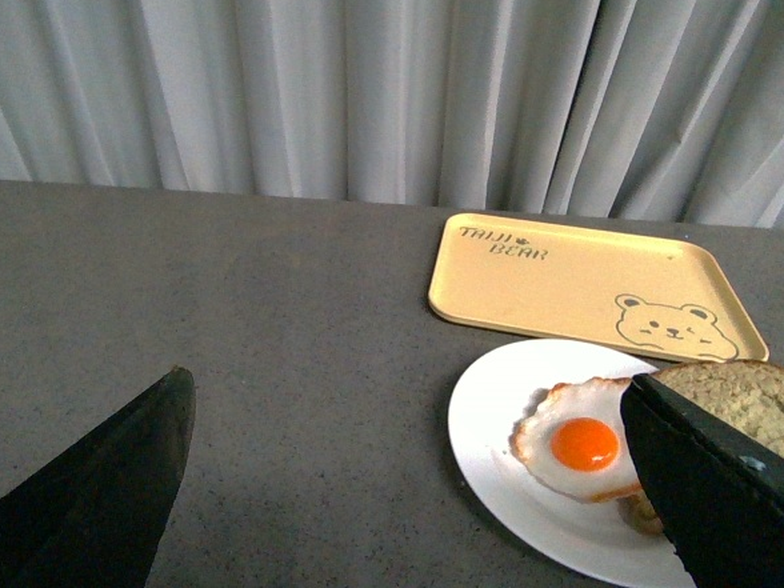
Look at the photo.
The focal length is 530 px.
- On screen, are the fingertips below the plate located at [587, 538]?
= no
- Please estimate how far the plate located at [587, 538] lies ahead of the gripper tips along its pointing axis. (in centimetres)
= 12.2
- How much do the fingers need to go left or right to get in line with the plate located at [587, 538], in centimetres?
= right 13.3
